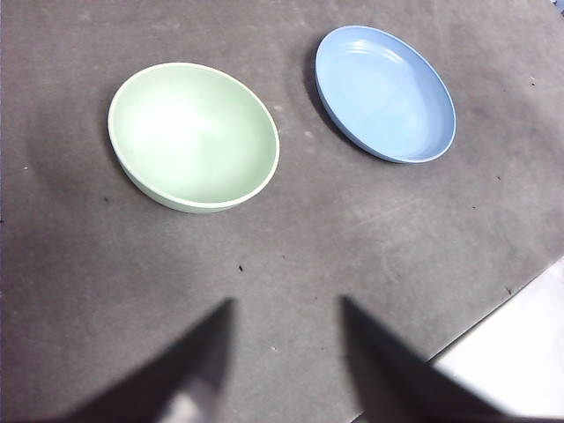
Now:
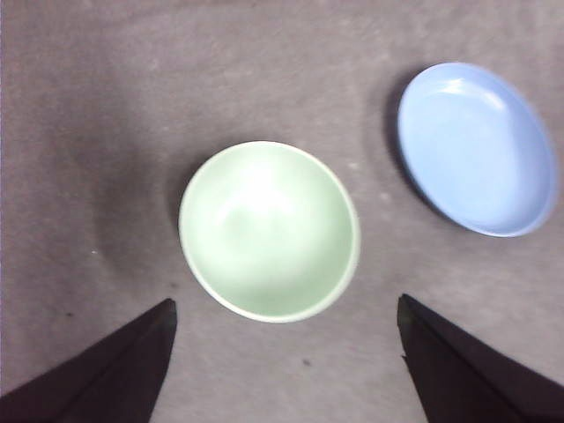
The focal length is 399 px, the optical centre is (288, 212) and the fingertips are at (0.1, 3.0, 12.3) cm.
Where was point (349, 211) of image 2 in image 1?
[272, 127]
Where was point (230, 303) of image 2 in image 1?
[160, 190]
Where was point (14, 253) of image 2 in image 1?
out of view
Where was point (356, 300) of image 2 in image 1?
[286, 217]
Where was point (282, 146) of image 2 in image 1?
[208, 69]
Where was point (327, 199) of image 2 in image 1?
[252, 120]
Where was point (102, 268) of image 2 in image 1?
[34, 182]
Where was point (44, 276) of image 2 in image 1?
out of view
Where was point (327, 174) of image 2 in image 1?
[250, 94]
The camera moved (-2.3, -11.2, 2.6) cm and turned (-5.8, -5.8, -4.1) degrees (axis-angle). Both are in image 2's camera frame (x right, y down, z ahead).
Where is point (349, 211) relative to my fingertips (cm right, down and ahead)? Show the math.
Same point in image 1: (272, 127)
Lens distortion: small
With the camera's turn undone = (272, 127) rotated by (5.8, 5.8, 4.1) degrees = (320, 84)
Disparity in y = 84 - 211 = -127 px
Pixels from centre = 84 - 212 = -128 px
Depth = (focal length × move down - pixels from centre × move ahead) / disparity = (399 × (-11.2) - (-128) × 2.6) / (-127) = (-4468.8 - (-332.8)) / (-127) = -4136 / (-127) = 32.6 cm
Right of the camera = (x - centre x) × depth / focal length = (349 - 288) × 32.6 / 399 = 5.0 cm
Down from the camera = (y - centre y) × depth / focal length = (211 - 212) × 32.6 / 399 = -0.1 cm
Offset = (right, down, depth) - fingertips = (5.0, -0.1, 32.6) - (0.1, 3.0, 12.3) = (4.9, -3.1, 20.3) cm
Would closing now pinch that exact spot? no
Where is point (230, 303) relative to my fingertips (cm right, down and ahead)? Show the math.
Same point in image 1: (160, 190)
Lens distortion: small
With the camera's turn undone = (160, 190) rotated by (5.8, 5.8, 4.1) degrees = (205, 143)
Disparity in y = 143 - 303 = -160 px
Pixels from centre = 143 - 212 = -69 px
Depth = (focal length × move down - pixels from centre × move ahead) / disparity = (399 × (-11.2) - (-69) × 2.6) / (-160) = (-4468.8 - (-179.4)) / (-160) = -4289.4 / (-160) = 26.8 cm
Right of the camera = (x - centre x) × depth / focal length = (230 - 288) × 26.8 / 399 = -3.9 cm
Down from the camera = (y - centre y) × depth / focal length = (303 - 212) × 26.8 / 399 = 6.1 cm
Offset = (right, down, depth) - fingertips = (-3.9, 6.1, 26.8) - (0.1, 3.0, 12.3) = (-4.0, 3.1, 14.5) cm
Would closing now pinch that exact spot? no
